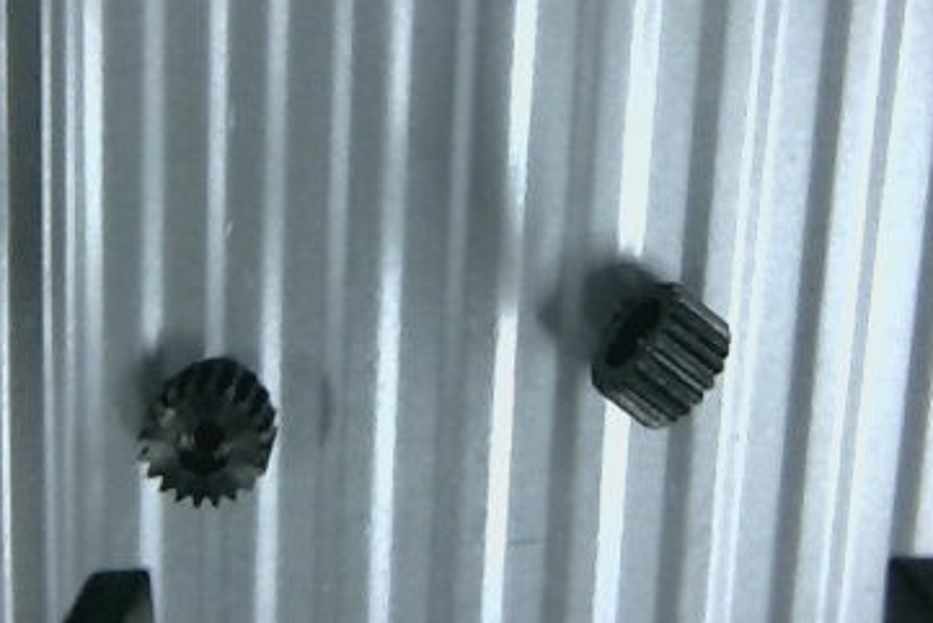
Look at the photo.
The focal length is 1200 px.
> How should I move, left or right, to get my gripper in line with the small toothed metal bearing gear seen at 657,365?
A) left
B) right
B
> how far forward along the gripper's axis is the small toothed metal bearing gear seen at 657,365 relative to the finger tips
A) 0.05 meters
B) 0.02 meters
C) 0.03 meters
C
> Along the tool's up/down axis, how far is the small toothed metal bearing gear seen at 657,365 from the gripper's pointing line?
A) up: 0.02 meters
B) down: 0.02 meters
A
